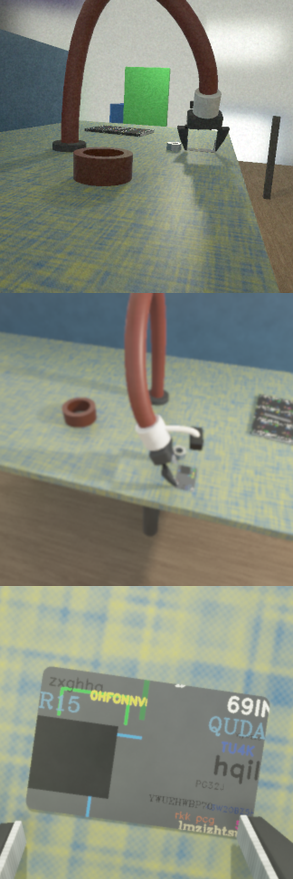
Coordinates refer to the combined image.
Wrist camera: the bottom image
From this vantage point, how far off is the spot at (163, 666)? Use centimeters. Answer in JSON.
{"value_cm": 12.2}
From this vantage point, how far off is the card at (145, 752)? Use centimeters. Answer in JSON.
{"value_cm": 12.1}
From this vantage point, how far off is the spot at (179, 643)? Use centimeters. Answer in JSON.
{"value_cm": 12.2}
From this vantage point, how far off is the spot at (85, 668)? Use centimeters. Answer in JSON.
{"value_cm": 11.9}
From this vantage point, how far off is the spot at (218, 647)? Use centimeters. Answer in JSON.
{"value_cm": 12.3}
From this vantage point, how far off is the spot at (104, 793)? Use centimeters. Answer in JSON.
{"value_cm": 12.0}
